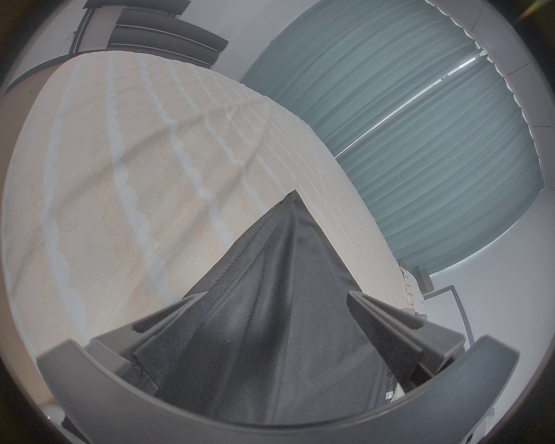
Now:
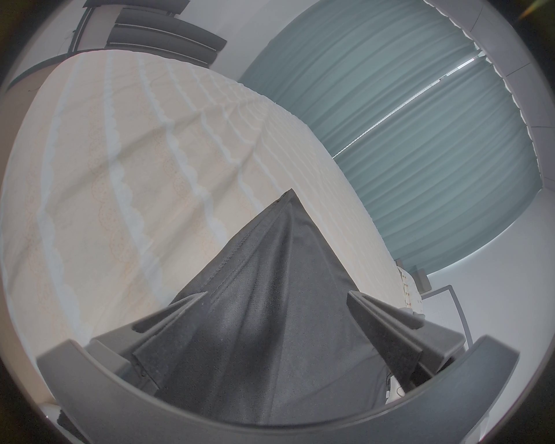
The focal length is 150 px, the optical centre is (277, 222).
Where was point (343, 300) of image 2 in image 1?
[345, 300]
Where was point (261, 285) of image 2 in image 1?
[266, 286]
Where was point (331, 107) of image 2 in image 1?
[333, 107]
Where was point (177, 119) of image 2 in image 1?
[181, 120]
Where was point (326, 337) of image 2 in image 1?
[330, 337]
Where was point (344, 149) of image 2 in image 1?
[346, 149]
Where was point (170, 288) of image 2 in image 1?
[176, 290]
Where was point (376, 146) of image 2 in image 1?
[378, 146]
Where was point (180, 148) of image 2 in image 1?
[184, 150]
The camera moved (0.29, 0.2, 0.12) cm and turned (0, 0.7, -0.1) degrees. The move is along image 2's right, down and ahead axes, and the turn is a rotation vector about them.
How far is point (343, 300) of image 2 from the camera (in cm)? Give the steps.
Match in image 1: (345, 300)
Lens distortion: too large to triangulate
Estimated depth ≈ 24.0 cm
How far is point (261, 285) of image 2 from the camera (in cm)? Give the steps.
Match in image 1: (266, 286)
Lens distortion: small
Without the rotation = (266, 286) rotated by (0, -0.7, 0.1) degrees = (264, 286)
Shift in x = 264 − 261 = 3 px, too small to triangulate
Estimated depth ≈ 14.7 cm
